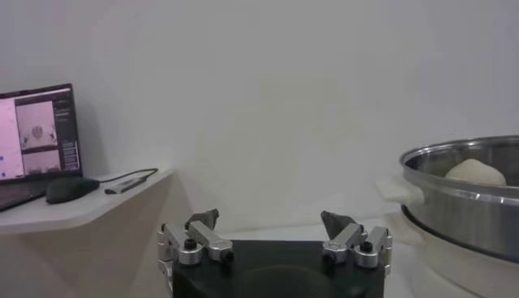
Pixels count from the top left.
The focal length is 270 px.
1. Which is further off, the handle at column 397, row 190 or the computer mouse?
computer mouse
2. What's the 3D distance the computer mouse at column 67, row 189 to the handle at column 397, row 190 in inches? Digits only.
23.2
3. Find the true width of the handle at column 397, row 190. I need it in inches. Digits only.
2.5
